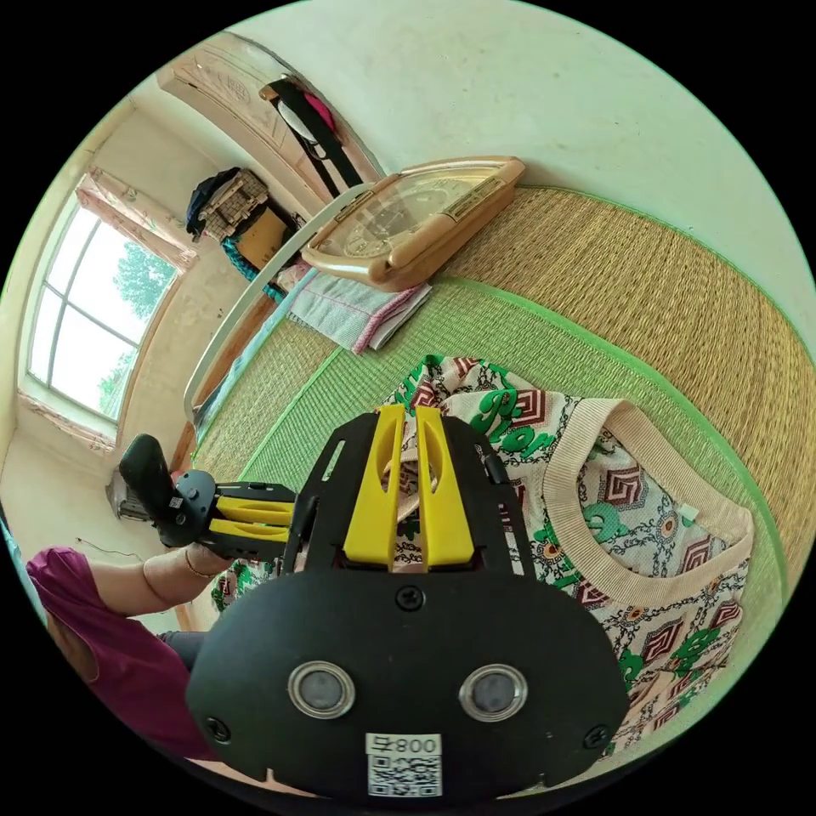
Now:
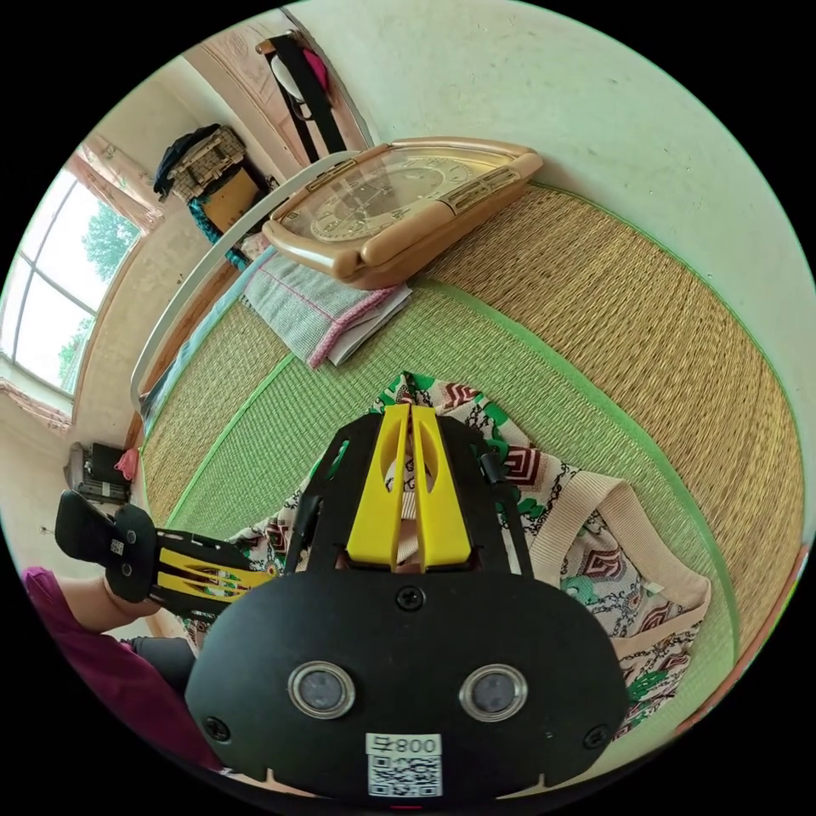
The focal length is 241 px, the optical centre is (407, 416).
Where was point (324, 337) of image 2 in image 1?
[365, 329]
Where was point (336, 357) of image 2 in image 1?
[375, 343]
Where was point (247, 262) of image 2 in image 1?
[284, 292]
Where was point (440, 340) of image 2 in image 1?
[457, 318]
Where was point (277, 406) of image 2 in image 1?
[327, 391]
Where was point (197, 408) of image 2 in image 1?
[252, 408]
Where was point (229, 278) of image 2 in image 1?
[268, 309]
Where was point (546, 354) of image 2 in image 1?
[543, 314]
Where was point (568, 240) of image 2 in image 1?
[555, 226]
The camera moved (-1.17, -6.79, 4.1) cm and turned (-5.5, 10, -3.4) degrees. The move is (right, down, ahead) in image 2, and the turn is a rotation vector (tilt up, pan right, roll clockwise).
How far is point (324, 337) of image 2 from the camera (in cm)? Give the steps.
In image 1: (365, 329)
Lens distortion: small
With the camera's turn undone = (365, 329) rotated by (5.5, -10, 3.4) degrees = (324, 293)
Parallax in y = 293 − 337 = -44 px
Pixels from centre = 293 − 416 = -123 px
Depth = (focal length × move down − pixels from centre × move ahead) ÷ parallax = (241 × (-6.79) − (-123) × 4.1) ÷ (-44) = (-1636.39 − (-504.3)) ÷ (-44) = -1132.09 ÷ (-44) = 25.7 cm
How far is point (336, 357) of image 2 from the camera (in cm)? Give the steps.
In image 1: (375, 343)
Lens distortion: small
With the camera's turn undone = (375, 343) rotated by (5.5, -10, 3.4) degrees = (334, 310)
Parallax in y = 310 − 357 = -47 px
Pixels from centre = 310 − 416 = -106 px
Depth = (focal length × move down − pixels from centre × move ahead) ÷ parallax = (241 × (-6.79) − (-106) × 4.1) ÷ (-47) = (-1636.39 − (-434.6)) ÷ (-47) = -1201.79 ÷ (-47) = 25.6 cm
